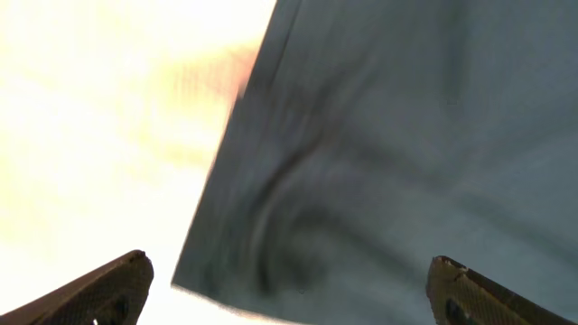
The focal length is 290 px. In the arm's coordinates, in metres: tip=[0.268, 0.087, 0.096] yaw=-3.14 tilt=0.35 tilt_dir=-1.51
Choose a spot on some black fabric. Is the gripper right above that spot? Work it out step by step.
Black fabric: pixel (396, 162)
Going straight down, the gripper lands at: (291, 197)
Error right in the picture ≈ 0.068 m
Error up in the picture ≈ 0.025 m
Picture right, in the arm's axes = (cos(yaw), sin(yaw)) = (cos(-3.14), sin(-3.14)) = (-1.000, -0.002)
Picture up, in the arm's axes = (-sin(yaw), cos(yaw)) = (0.002, -1.000)
Move = error right * picture right + error up * picture up = 0.068 * (-1.000, -0.002) + 0.025 * (0.002, -1.000) = (-0.068, -0.025) m
New position = tip + move = (0.268, 0.087) + (-0.068, -0.025) = (0.200, 0.062) m
Distance to move = sqrt((-0.068)^2 + (-0.025)^2) = 0.072 m
Lined up (within 0.02 m)? 0.072 >= 0.02, so no
